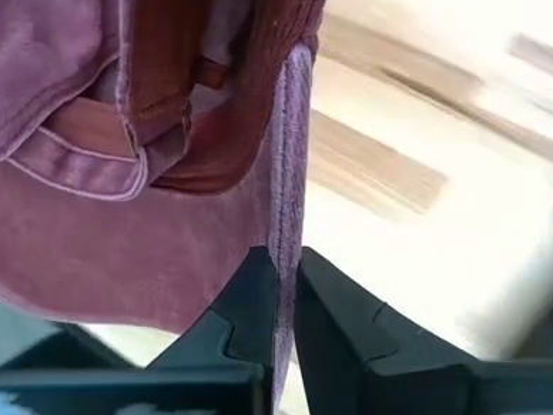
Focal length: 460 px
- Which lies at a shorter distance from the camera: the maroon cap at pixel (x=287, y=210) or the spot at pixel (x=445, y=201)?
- The maroon cap at pixel (x=287, y=210)
